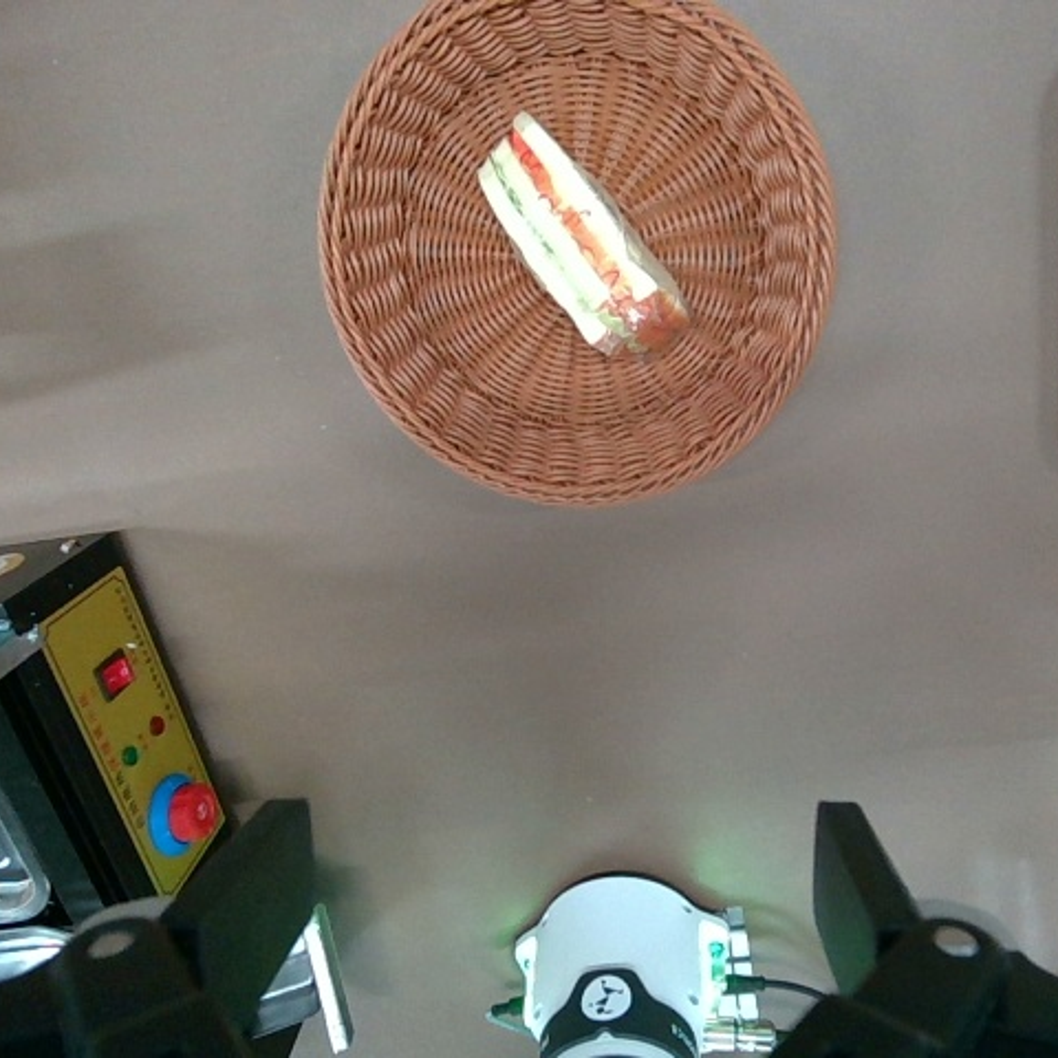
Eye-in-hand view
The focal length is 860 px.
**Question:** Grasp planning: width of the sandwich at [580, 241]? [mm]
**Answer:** 53 mm.

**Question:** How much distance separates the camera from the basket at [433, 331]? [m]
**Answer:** 0.54 m.

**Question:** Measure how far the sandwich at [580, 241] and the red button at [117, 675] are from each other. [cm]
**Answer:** 44 cm.

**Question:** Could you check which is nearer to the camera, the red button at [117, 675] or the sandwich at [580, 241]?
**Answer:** The sandwich.

